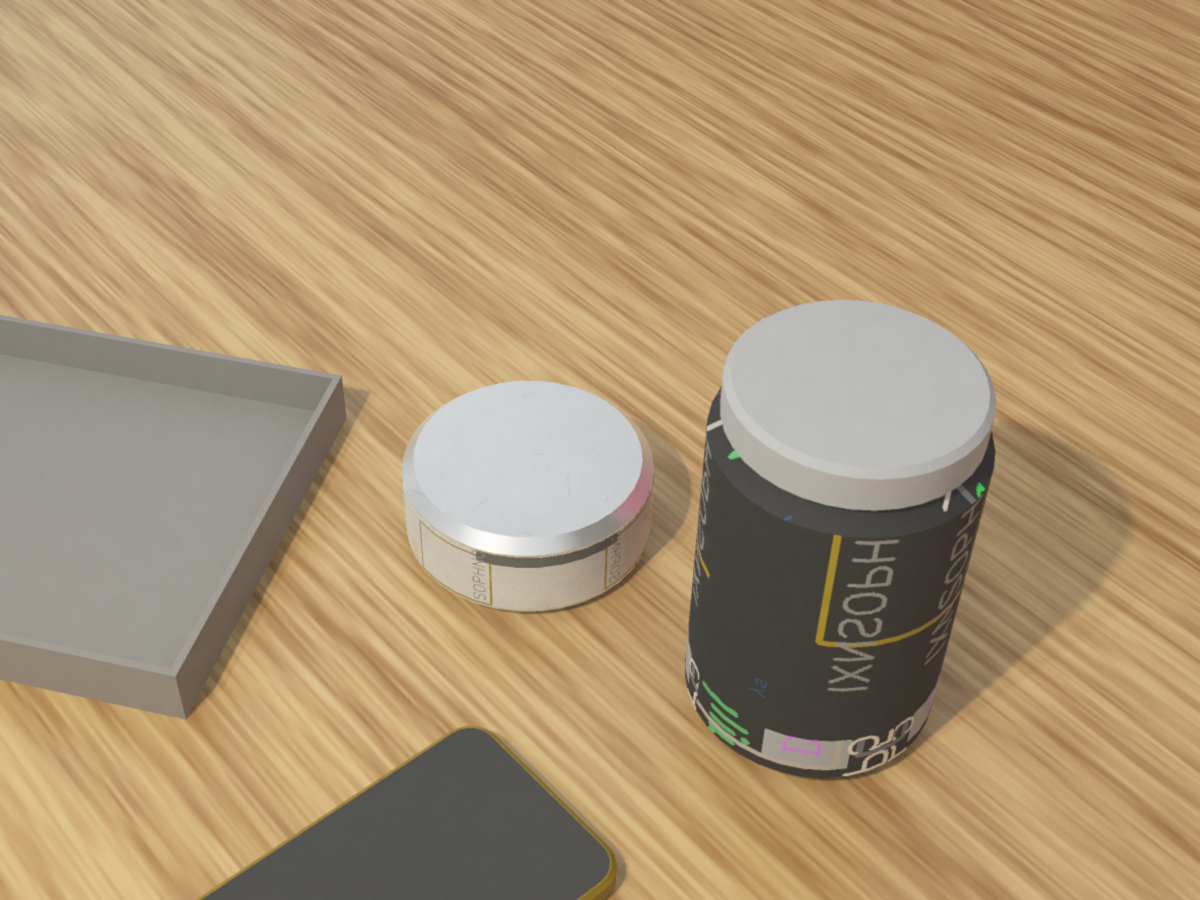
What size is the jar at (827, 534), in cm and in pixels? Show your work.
Real size: about 14.3 cm
Edges: (769, 767), (885, 305)
Size in pixels = sqrt((885 - 769)^2 + (767 - 305)^2) = 476 px
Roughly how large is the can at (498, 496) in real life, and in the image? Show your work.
Real size: about 8.2 cm
Edges: (404, 496), (651, 496)
Size in pixels = 651 - 404 = 247 px
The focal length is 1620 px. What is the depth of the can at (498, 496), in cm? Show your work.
Distance = focal length * real size / size in pixels = 1620 * 8.2 / 247 = 53.8 cm
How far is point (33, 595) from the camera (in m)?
0.54
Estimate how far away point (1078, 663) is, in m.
0.53
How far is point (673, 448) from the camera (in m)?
0.60
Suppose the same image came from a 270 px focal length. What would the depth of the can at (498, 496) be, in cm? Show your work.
Distance = focal length * real size / size in pixels = 270 * 8.2 / 247 = 9.0 cm
